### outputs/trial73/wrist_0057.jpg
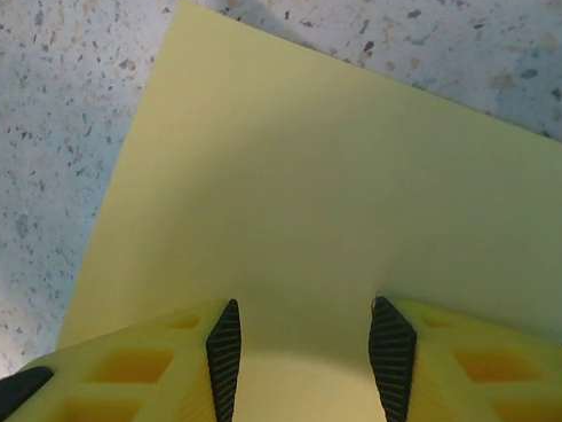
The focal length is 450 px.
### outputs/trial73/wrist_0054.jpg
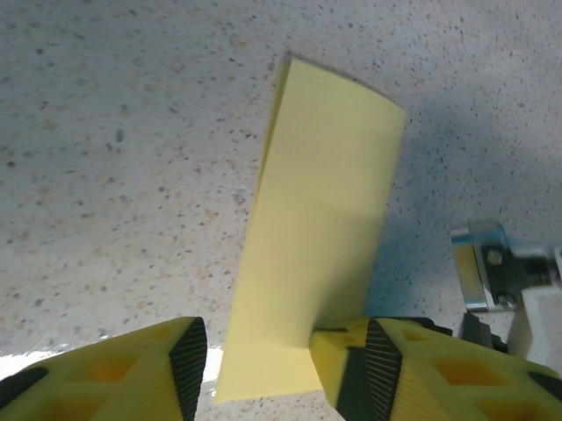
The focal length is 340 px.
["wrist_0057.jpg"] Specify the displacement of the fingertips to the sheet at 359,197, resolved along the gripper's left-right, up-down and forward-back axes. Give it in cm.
Right: 1.0 cm, up: 2.4 cm, forward: 1.0 cm
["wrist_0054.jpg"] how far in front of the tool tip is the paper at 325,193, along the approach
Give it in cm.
12.4 cm
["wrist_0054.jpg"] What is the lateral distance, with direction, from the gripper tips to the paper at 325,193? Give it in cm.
Right: 2.4 cm
